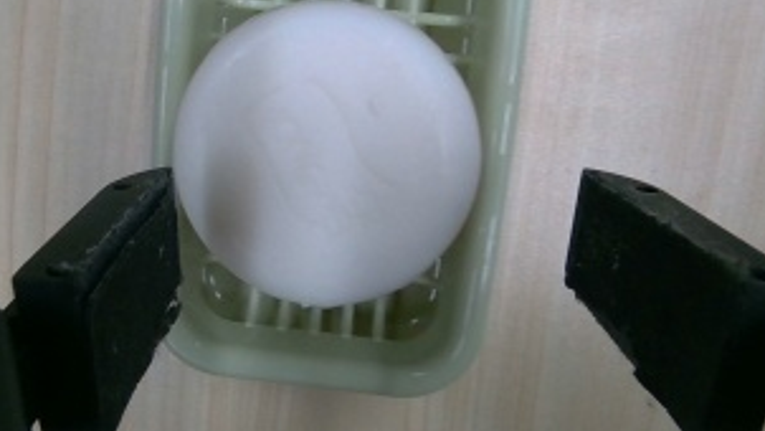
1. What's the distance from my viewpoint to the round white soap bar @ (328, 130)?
About 10.9 centimeters
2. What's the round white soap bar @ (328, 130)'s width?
About 6.2 centimeters
